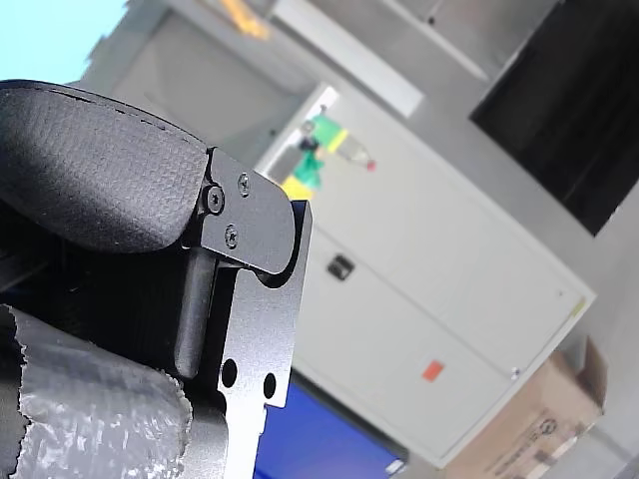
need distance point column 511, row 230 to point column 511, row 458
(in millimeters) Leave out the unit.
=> 657
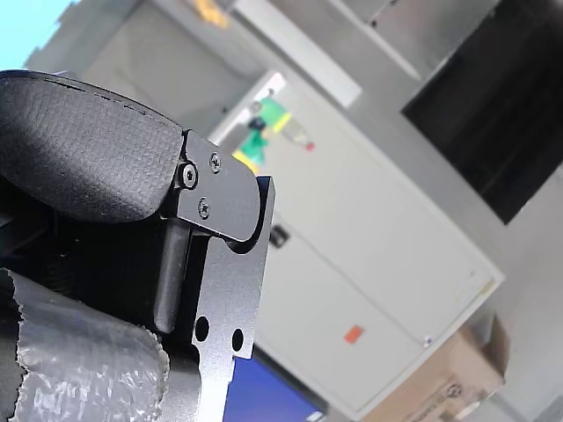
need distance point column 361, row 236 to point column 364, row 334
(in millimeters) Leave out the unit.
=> 306
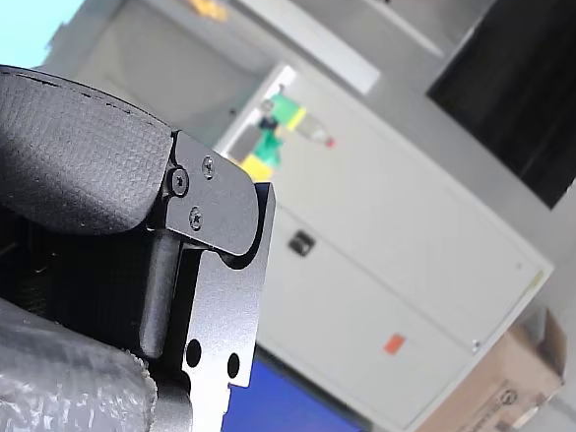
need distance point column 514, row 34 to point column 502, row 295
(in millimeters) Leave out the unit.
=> 759
